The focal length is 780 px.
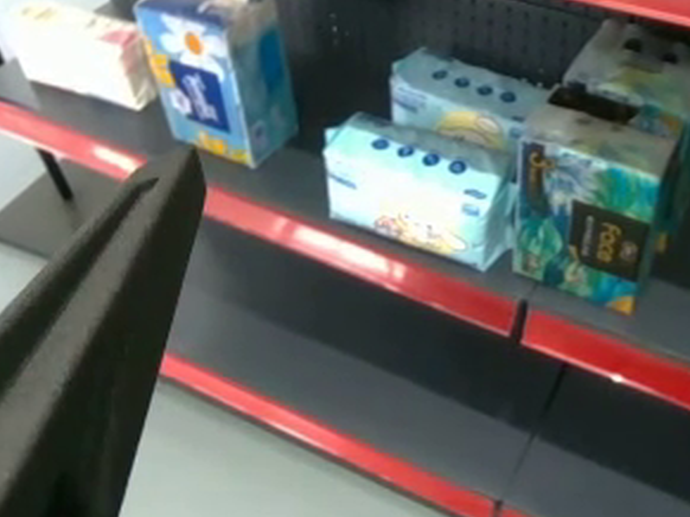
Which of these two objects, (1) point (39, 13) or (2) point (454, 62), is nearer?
(2) point (454, 62)

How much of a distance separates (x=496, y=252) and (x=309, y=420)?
45.1 cm

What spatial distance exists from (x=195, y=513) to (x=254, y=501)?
0.284 ft

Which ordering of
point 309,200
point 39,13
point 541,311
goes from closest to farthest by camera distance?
point 541,311 < point 309,200 < point 39,13

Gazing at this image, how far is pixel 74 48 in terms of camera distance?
103.1 cm

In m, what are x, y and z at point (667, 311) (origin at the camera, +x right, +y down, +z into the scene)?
(0.332, 0.056, 0.762)

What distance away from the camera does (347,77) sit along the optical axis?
1.035 meters

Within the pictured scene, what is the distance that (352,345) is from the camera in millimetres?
1203

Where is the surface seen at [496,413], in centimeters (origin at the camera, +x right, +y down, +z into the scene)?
(22.1, 22.1, 110.3)

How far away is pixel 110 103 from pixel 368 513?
2.205ft

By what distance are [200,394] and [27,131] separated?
1.593 feet

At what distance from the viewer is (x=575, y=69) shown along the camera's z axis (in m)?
0.731

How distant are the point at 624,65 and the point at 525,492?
1.916 feet

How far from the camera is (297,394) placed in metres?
1.161

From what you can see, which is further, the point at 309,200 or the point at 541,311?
the point at 309,200

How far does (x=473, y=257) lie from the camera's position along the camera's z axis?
31.60 inches

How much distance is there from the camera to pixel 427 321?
1210 mm

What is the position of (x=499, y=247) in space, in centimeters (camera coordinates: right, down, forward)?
(16.7, -1.1, 81.0)

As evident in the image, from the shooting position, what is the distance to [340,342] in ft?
3.965

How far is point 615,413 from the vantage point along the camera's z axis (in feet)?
3.541

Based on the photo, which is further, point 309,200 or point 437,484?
point 437,484

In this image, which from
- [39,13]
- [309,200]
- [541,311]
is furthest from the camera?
[39,13]

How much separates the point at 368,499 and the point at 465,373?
0.229 meters
